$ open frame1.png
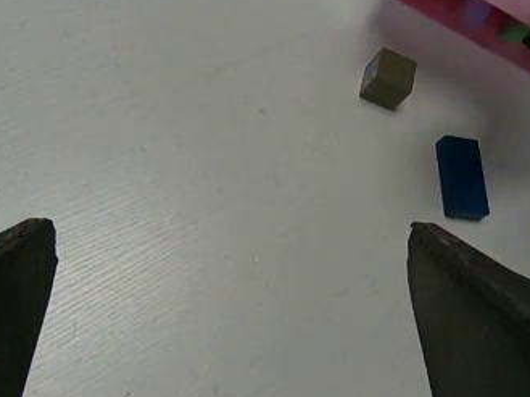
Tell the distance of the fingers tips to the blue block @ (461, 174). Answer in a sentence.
The fingertips are 34.4 cm from the blue block @ (461, 174).
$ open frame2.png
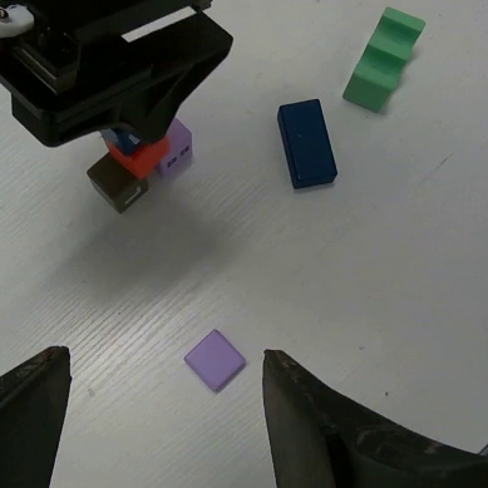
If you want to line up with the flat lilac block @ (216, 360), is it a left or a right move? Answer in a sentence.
I'm going with right.
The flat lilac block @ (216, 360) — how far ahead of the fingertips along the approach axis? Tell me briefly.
Estimated 9.7 cm.
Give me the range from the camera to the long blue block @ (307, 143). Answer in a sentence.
The depth is 34.7 cm.
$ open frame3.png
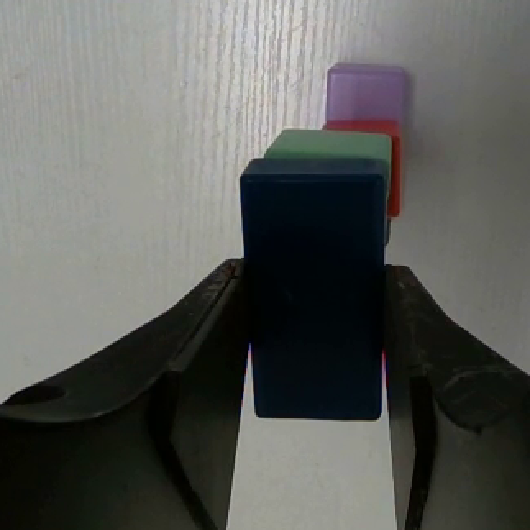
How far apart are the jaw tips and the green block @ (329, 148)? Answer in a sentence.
Distance is 3.2 cm.
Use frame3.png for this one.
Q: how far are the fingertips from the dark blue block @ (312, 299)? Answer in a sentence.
It's 0.6 cm.
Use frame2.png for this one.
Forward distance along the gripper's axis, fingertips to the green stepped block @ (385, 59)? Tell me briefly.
27.0 cm in the pointing direction.
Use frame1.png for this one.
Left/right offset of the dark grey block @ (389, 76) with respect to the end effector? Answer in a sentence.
I'd say 10.2 cm right.
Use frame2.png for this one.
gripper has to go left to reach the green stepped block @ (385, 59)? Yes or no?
No.
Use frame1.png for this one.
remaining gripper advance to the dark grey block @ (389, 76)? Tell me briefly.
Around 25.4 cm to go.
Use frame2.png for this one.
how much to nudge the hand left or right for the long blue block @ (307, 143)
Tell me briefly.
9.3 cm right, more or less.
